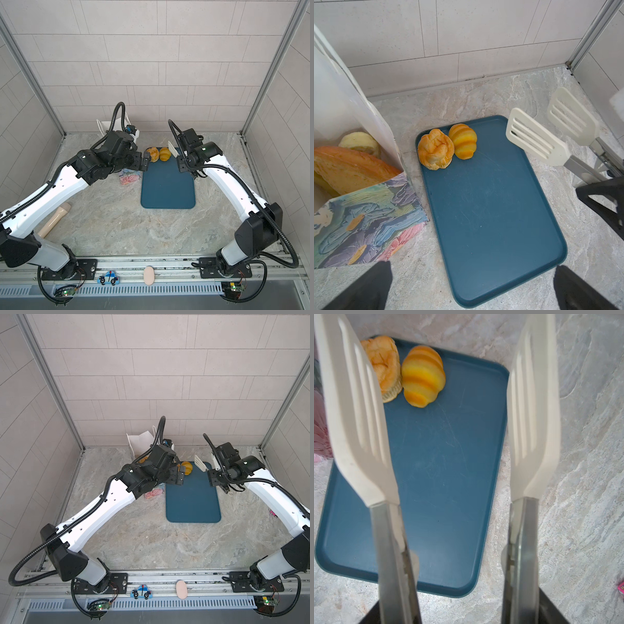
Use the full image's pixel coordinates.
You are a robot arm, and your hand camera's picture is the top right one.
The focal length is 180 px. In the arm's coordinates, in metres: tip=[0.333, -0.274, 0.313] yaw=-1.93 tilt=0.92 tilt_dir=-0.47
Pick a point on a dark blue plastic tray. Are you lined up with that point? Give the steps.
Dark blue plastic tray: pixel (489, 214)
Spot straight below the gripper: (448, 262)
Gap right in the picture ≈ 0.086 m
Gap up in the picture ≈ 0.092 m
Picture right, in the arm's axes = (cos(yaw), sin(yaw)) = (cos(-1.93), sin(-1.93)) = (-0.352, -0.936)
Picture up, in the arm's axes = (-sin(yaw), cos(yaw)) = (0.936, -0.352)
Move = gap right * picture right + gap up * picture up = 0.086 * (-0.352, -0.936) + 0.092 * (0.936, -0.352) = (0.056, -0.113) m
Target = tip + move = (0.333, -0.274) + (0.056, -0.113) = (0.389, -0.387) m
Length of the move = sqrt(0.056^2 + (-0.113)^2) = 0.126 m
Lined up (within 0.02 m)? 0.126 >= 0.02, so no
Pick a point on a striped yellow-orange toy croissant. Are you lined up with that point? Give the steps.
Striped yellow-orange toy croissant: pixel (463, 141)
Spot straight below the gripper: (448, 262)
Gap right in the picture ≈ 0.018 m
Gap up in the picture ≈ 0.241 m
Picture right, in the arm's axes = (cos(yaw), sin(yaw)) = (cos(-1.93), sin(-1.93)) = (-0.352, -0.936)
Picture up, in the arm's axes = (-sin(yaw), cos(yaw)) = (0.936, -0.352)
Move = gap right * picture right + gap up * picture up = 0.018 * (-0.352, -0.936) + 0.241 * (0.936, -0.352) = (0.219, -0.102) m
Target = tip + move = (0.333, -0.274) + (0.219, -0.102) = (0.552, -0.376) m
Length of the move = sqrt(0.219^2 + (-0.102)^2) = 0.242 m
Lined up (within 0.02 m)? 0.242 >= 0.02, so no
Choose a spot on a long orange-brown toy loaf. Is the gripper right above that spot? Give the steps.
Long orange-brown toy loaf: pixel (349, 167)
Spot straight below the gripper: (448, 262)
Gap right in the picture ≈ -0.150 m
Gap up in the picture ≈ 0.114 m
Picture right, in the arm's axes = (cos(yaw), sin(yaw)) = (cos(-1.93), sin(-1.93)) = (-0.352, -0.936)
Picture up, in the arm's axes = (-sin(yaw), cos(yaw)) = (0.936, -0.352)
Move = gap right * picture right + gap up * picture up = -0.150 * (-0.352, -0.936) + 0.114 * (0.936, -0.352) = (0.160, 0.100) m
Target = tip + move = (0.333, -0.274) + (0.160, 0.100) = (0.493, -0.174) m
Length of the move = sqrt(0.160^2 + 0.100^2) = 0.189 m
Lined up (within 0.02 m)? 0.189 >= 0.02, so no
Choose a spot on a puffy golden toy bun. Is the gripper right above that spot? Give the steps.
Puffy golden toy bun: pixel (435, 149)
Spot straight below the gripper: (448, 262)
Gap right in the picture ≈ -0.045 m
Gap up in the picture ≈ 0.214 m
Picture right, in the arm's axes = (cos(yaw), sin(yaw)) = (cos(-1.93), sin(-1.93)) = (-0.352, -0.936)
Picture up, in the arm's axes = (-sin(yaw), cos(yaw)) = (0.936, -0.352)
Move = gap right * picture right + gap up * picture up = -0.045 * (-0.352, -0.936) + 0.214 * (0.936, -0.352) = (0.216, -0.033) m
Target = tip + move = (0.333, -0.274) + (0.216, -0.033) = (0.549, -0.307) m
Length of the move = sqrt(0.216^2 + (-0.033)^2) = 0.219 m
Lined up (within 0.02 m)? 0.219 >= 0.02, so no
